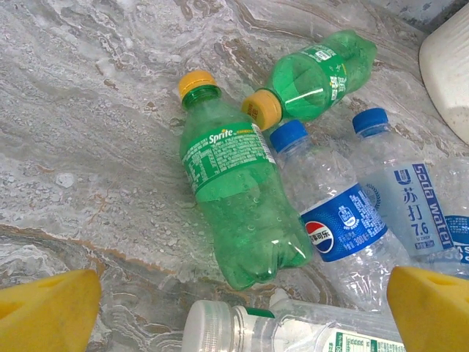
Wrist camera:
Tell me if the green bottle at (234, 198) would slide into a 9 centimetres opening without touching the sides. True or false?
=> true
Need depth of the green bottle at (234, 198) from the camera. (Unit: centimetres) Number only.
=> 17.5
